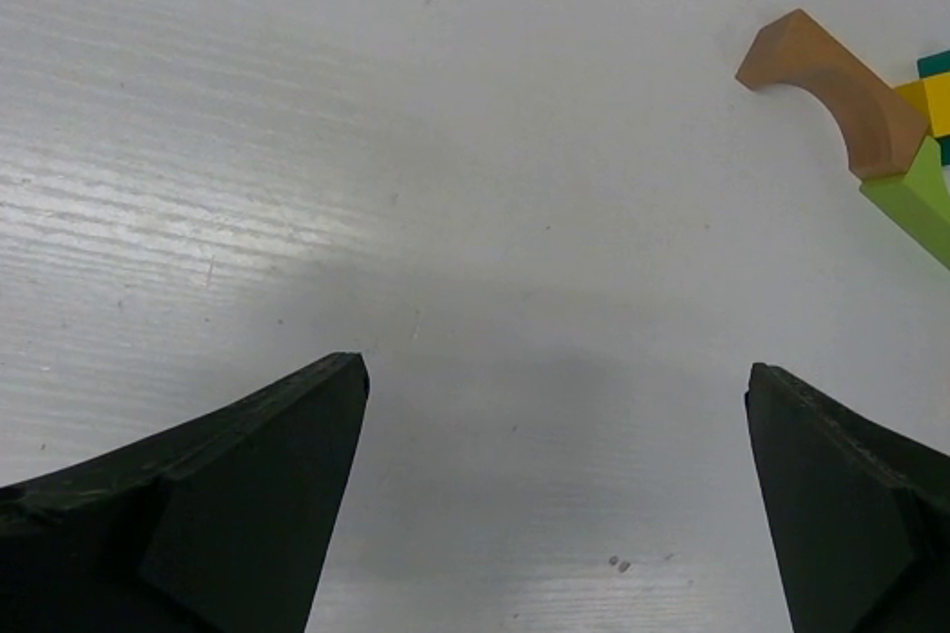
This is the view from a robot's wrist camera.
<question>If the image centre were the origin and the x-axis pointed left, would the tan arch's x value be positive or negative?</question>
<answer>negative</answer>
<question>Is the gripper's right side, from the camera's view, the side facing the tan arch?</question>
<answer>yes</answer>
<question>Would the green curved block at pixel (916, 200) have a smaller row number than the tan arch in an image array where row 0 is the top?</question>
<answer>no</answer>
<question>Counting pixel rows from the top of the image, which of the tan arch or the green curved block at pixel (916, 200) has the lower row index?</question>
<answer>the tan arch</answer>
